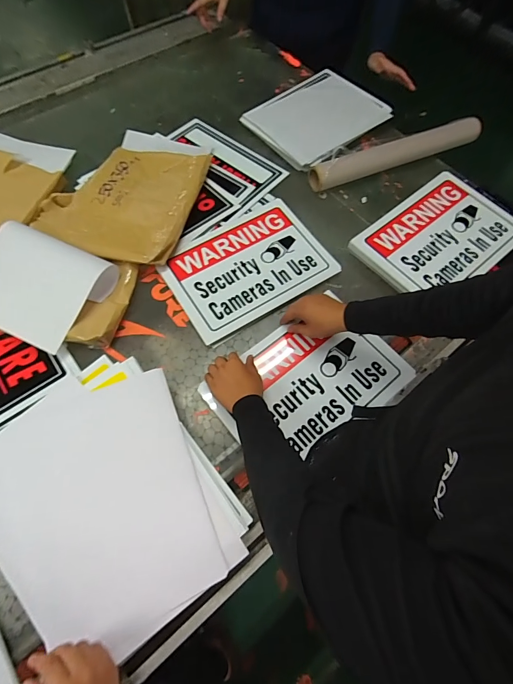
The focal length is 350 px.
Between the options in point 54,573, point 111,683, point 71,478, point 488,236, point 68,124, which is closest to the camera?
point 111,683

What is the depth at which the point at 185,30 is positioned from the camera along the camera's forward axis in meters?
1.218

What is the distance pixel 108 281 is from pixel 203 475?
0.457 meters

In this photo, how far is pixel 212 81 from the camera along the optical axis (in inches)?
44.89

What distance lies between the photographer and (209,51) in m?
1.192

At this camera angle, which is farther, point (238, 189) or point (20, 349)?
point (238, 189)

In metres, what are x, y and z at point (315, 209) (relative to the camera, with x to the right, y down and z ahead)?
(0.154, -0.345, 0.921)

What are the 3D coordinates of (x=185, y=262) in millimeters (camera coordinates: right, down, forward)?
(-162, -182, 816)

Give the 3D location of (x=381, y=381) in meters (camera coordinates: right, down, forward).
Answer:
(0.249, 0.079, 0.701)

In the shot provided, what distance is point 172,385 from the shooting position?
71.9 centimetres

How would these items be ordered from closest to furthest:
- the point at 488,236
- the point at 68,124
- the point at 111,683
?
the point at 111,683, the point at 488,236, the point at 68,124

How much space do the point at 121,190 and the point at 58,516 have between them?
0.732 meters

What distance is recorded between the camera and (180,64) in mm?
1156

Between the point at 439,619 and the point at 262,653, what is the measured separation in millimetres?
1398

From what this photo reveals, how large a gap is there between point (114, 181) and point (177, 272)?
323 mm

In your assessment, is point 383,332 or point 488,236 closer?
point 383,332

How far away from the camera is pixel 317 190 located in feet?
3.058

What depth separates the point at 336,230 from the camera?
35.01 inches

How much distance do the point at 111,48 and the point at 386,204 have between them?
1.057m

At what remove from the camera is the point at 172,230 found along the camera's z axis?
2.610 ft

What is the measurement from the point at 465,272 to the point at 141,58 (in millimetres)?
1273

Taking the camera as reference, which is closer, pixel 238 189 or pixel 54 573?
pixel 54 573

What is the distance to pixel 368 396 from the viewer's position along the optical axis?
2.258 ft
